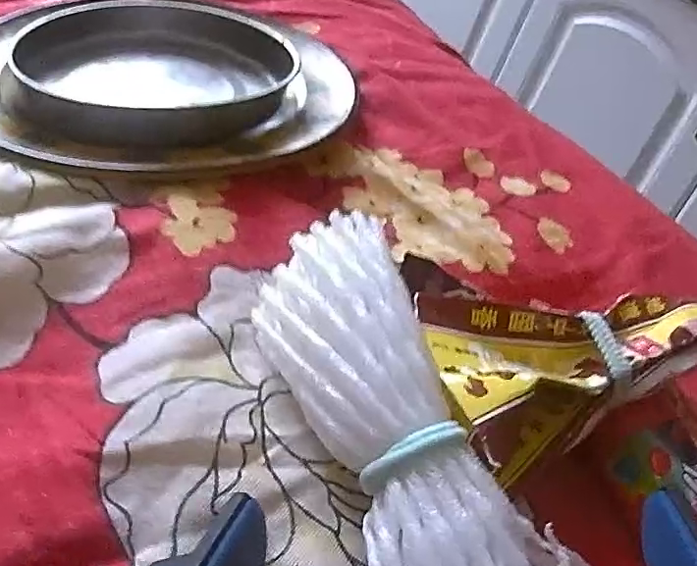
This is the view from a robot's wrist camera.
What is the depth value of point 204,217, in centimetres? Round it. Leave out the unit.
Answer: 20
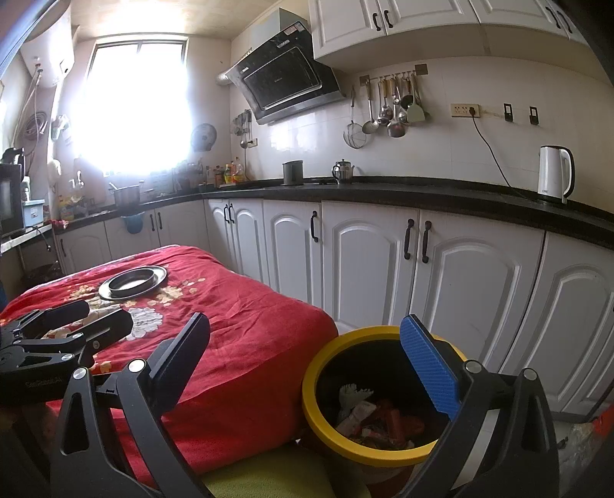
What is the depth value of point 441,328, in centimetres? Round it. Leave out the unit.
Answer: 66
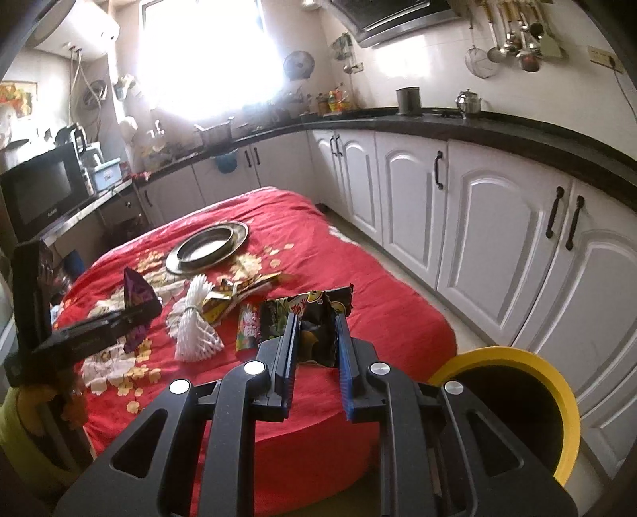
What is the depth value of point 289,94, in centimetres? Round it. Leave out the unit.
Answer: 181
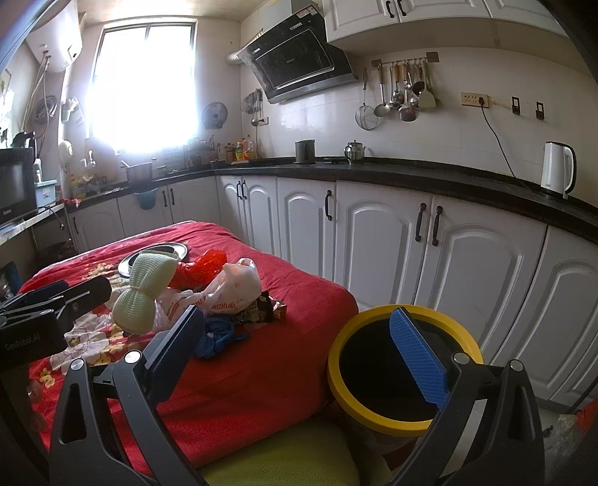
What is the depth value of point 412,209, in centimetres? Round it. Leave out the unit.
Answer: 68
